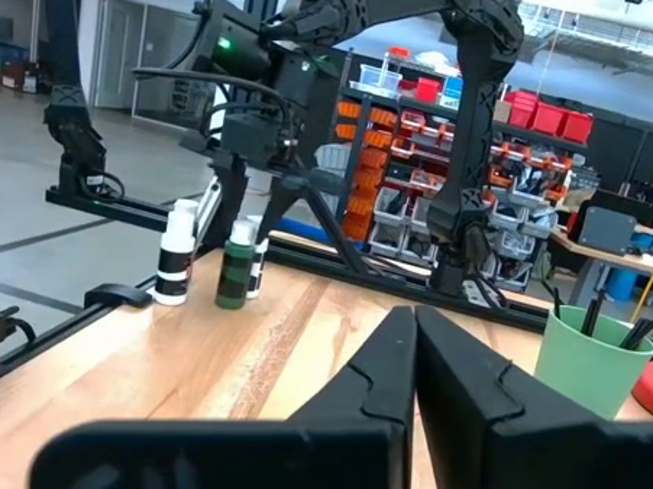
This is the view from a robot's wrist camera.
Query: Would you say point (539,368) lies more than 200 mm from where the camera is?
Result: Yes
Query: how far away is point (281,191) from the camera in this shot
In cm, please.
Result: 49.4 cm
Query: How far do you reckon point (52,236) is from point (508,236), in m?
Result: 2.467 m
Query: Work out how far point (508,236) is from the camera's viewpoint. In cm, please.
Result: 211.5 cm
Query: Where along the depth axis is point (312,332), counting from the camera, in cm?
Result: 53.3 cm
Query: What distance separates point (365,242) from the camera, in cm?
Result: 242.4 cm
